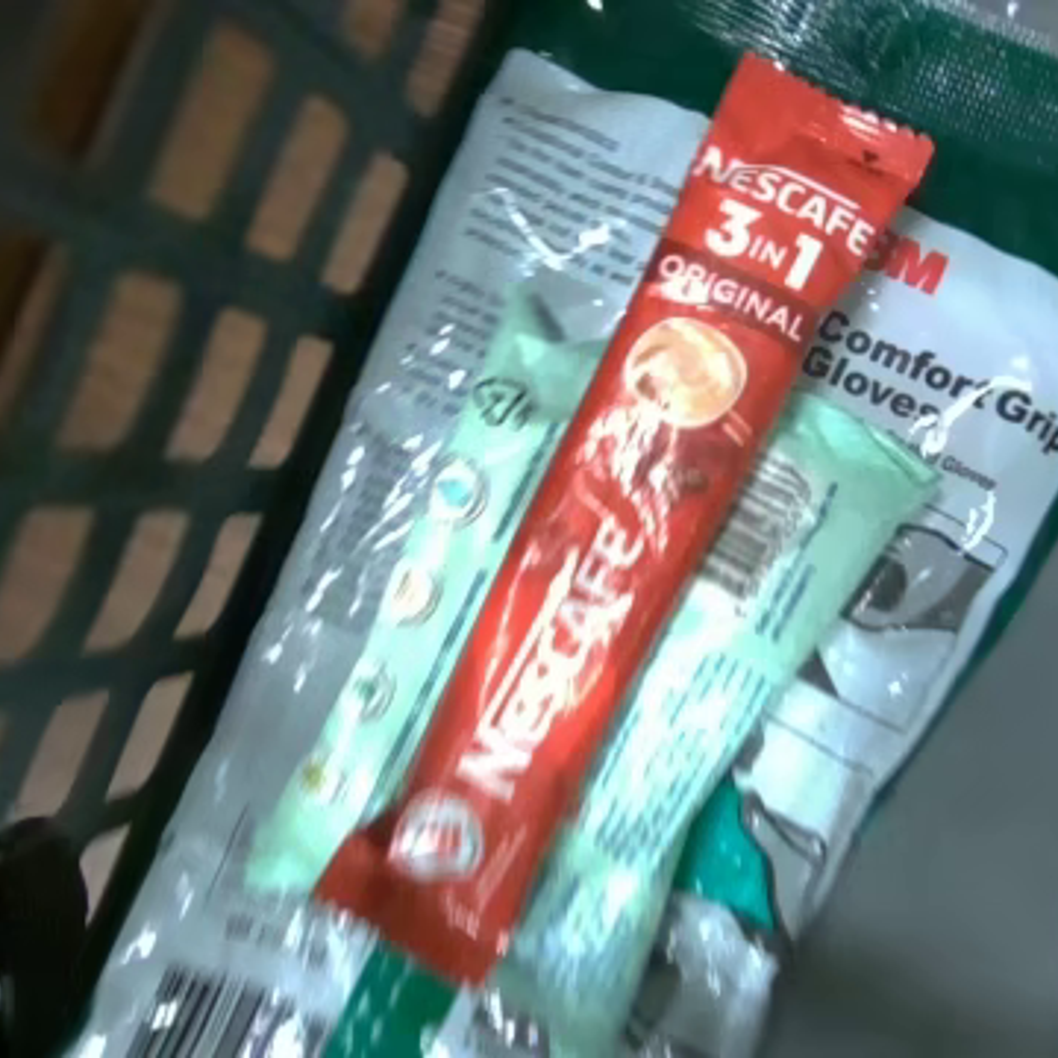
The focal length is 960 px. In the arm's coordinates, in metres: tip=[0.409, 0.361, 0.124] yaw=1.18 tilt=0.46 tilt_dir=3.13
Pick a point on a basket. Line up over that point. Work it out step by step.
Basket: pixel (33, 221)
Spot straight below the gripper: (641, 727)
Gap right in the picture ≈ -0.066 m
Gap up in the picture ≈ 0.069 m
Picture right, in the arm's axes = (cos(yaw), sin(yaw)) = (cos(1.18), sin(1.18)) = (0.381, 0.925)
Picture up, in the arm's axes = (-sin(yaw), cos(yaw)) = (-0.925, 0.381)
Move = gap right × picture right + gap up × picture up = -0.066 × (0.381, 0.925) + 0.069 × (-0.925, 0.381) = (-0.089, -0.035) m
New position = tip + move = (0.409, 0.361) + (-0.089, -0.035) = (0.320, 0.326) m
Distance to move = √((-0.089)² + (-0.035)²) = 0.096 m
Lined up before moving (within 0.02 m)? 0.096 ≥ 0.02, so no
